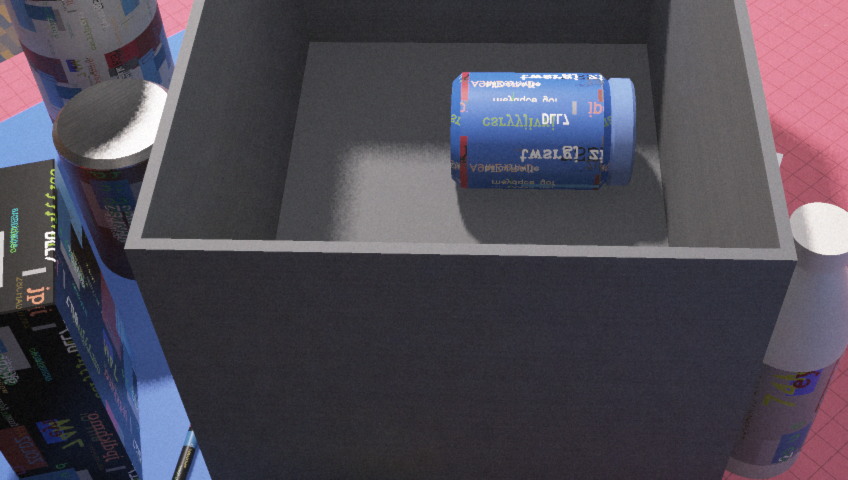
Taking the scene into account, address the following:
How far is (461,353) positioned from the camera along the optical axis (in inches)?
19.47

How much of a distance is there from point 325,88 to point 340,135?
49 millimetres

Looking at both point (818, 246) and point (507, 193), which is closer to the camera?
point (818, 246)

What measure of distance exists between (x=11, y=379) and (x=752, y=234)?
1.116 feet

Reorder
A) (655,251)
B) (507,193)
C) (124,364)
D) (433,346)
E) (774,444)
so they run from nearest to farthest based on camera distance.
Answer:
(655,251) → (433,346) → (774,444) → (124,364) → (507,193)

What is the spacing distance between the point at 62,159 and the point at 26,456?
0.554ft

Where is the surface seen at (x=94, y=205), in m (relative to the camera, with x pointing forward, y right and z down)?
(0.664, -0.191, -0.020)

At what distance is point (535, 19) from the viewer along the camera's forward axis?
0.827 meters

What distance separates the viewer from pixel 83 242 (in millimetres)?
587

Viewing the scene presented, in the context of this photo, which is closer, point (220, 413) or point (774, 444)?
point (220, 413)

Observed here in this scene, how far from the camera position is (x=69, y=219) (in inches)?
22.13

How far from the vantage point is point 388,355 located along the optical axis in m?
0.499

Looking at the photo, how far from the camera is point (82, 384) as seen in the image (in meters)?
0.545

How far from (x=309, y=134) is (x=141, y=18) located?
0.483 ft

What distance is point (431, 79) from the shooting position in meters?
0.823

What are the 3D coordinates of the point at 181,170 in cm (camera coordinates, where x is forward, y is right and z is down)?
(51.0, -10.8, -3.1)

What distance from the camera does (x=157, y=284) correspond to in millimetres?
467
